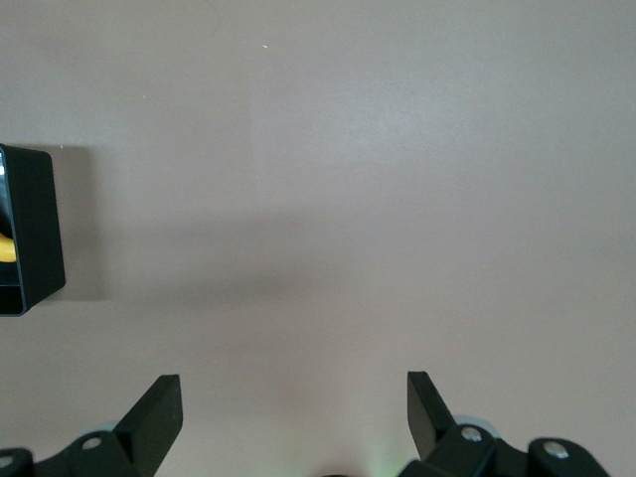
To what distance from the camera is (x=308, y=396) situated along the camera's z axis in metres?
0.67

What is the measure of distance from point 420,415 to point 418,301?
523mm

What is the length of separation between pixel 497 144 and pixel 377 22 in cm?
25.5

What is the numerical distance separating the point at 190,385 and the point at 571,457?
2.242 feet

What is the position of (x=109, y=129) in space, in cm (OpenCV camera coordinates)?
(-32.9, -17.2, 59.5)

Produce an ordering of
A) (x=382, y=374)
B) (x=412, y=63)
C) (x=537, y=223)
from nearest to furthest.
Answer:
1. (x=412, y=63)
2. (x=537, y=223)
3. (x=382, y=374)

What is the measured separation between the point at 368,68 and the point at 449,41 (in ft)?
0.41

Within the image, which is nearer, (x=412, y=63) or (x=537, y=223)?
(x=412, y=63)

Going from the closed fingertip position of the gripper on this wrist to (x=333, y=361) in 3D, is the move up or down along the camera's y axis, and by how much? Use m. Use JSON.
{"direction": "down", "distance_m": 0.148}

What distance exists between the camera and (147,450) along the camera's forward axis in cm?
12.0

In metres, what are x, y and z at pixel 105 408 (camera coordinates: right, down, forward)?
(-0.389, 0.306, 0.690)

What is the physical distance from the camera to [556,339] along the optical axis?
0.64 m

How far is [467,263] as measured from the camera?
620mm

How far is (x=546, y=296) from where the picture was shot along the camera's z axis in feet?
2.06

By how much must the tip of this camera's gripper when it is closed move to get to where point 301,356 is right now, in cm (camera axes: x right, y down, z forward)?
(-2.2, 14.0, 49.6)

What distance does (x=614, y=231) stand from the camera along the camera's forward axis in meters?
0.60

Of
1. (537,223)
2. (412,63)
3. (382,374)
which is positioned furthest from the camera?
(382,374)

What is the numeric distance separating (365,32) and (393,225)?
28.9cm

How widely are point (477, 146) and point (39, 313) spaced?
0.78 meters

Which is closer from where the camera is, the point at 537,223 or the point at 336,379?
the point at 537,223

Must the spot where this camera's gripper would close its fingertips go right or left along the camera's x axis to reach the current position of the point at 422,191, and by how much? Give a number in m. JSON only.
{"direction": "right", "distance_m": 0.170}

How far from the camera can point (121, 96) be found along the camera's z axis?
585 mm

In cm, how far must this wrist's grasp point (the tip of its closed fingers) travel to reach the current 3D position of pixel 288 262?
46.7

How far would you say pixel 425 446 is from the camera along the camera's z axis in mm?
126

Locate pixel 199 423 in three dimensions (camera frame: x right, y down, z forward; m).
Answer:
(-0.219, 0.332, 0.690)

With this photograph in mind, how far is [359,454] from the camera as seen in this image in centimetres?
69.4

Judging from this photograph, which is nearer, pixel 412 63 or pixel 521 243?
pixel 412 63
